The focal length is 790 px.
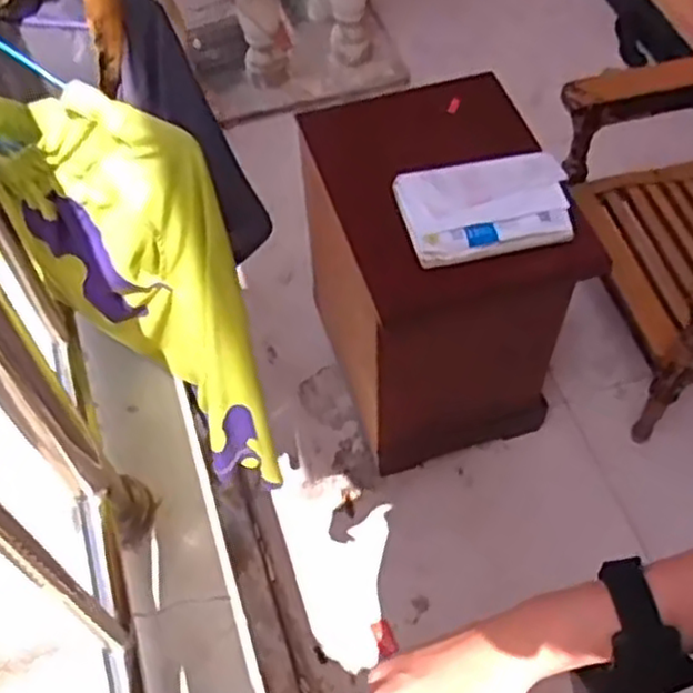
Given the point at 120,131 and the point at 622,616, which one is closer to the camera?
the point at 622,616

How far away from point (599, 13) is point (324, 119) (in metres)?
1.537

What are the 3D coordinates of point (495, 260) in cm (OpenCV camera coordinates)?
(24.2, -13.2, 128.8)

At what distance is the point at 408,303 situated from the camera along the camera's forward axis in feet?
4.263

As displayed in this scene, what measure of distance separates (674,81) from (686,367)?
583 mm

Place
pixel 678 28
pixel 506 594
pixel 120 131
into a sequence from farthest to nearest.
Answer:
1. pixel 678 28
2. pixel 506 594
3. pixel 120 131

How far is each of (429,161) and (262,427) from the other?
0.719 meters

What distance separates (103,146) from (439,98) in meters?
0.984

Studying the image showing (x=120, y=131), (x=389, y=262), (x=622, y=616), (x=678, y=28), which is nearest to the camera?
(x=622, y=616)

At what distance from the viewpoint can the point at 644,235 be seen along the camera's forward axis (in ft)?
5.474

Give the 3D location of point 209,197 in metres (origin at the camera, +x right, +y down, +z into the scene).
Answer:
(-0.109, -0.116, 0.666)

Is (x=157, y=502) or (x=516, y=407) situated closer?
(x=157, y=502)

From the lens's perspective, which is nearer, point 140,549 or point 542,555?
point 140,549

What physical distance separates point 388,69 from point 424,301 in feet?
4.463

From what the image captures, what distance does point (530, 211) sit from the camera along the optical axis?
129.6 cm

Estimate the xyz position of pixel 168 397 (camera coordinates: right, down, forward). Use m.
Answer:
(-0.204, 0.063, 0.919)

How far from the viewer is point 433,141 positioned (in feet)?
4.787

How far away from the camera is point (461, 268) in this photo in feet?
4.229

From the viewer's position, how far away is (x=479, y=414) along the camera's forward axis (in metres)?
1.594

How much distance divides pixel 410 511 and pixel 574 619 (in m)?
1.237

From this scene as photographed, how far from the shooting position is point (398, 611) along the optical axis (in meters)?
1.520

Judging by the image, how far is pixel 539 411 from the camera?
166.2cm

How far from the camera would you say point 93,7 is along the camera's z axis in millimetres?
722
